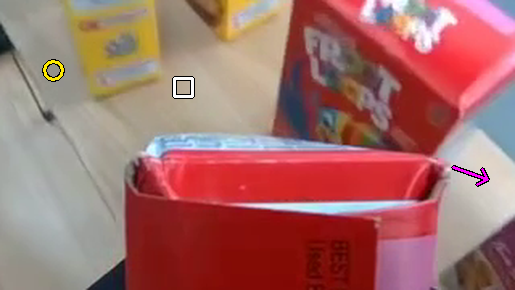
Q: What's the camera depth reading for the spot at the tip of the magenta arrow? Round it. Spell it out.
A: twenty-nine centimetres
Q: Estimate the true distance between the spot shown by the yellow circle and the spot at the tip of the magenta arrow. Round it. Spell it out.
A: twenty-five centimetres
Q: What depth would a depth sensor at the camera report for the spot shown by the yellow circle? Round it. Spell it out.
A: thirty-one centimetres
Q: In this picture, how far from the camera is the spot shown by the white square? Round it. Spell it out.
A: thirty-one centimetres
